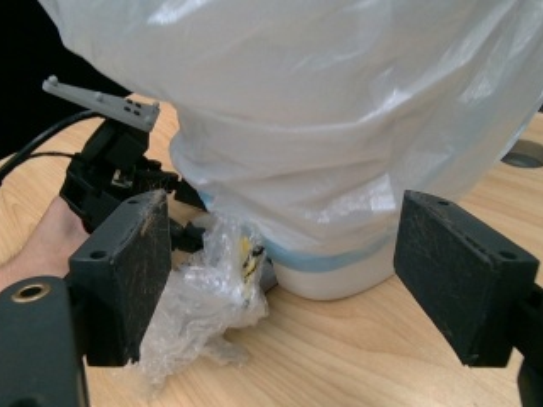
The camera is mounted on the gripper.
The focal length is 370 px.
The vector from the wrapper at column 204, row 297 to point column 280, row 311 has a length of 3 in.
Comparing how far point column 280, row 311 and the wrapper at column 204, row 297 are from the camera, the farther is point column 280, row 311.
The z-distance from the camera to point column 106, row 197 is 10 in.
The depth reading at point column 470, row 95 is 6 in.
